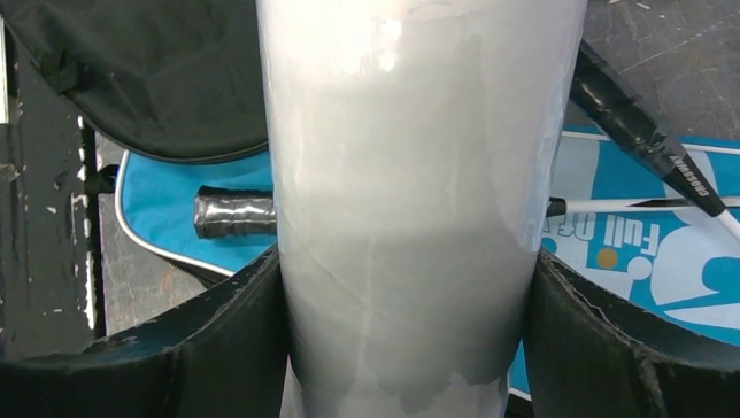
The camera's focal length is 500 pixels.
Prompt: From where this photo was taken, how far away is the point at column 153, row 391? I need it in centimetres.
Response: 6.6 centimetres

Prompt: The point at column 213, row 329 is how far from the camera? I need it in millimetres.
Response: 86 millimetres

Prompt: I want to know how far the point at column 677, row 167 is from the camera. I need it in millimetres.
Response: 233 millimetres

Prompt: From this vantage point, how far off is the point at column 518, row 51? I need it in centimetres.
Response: 7.6 centimetres

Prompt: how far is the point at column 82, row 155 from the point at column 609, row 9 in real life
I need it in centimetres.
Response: 33.8 centimetres

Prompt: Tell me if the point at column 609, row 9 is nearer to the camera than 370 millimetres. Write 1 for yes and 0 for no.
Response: 1

